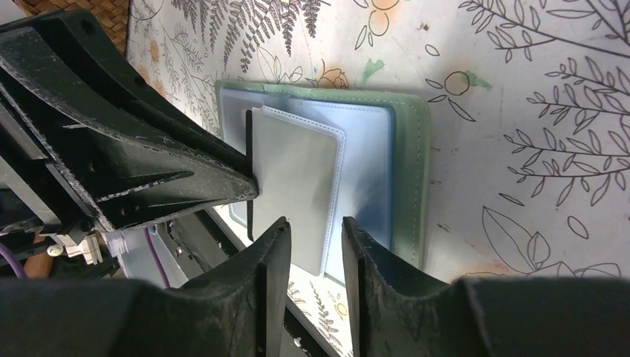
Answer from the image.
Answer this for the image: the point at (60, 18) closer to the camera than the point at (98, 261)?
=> yes
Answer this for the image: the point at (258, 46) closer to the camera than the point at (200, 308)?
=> no
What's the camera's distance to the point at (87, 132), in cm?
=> about 15.0 cm
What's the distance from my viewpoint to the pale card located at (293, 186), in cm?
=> about 16.7 cm
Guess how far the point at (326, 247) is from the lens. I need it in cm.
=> about 17.0 cm
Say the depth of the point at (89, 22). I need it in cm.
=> about 15.7 cm
